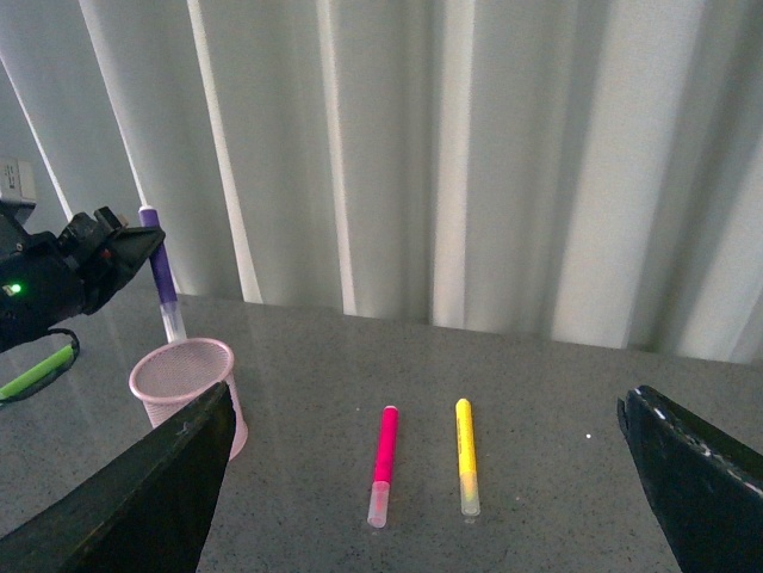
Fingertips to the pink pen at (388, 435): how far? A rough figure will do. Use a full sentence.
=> Measured at the fingertips, my distance to the pink pen at (388, 435) is 39 centimetres.
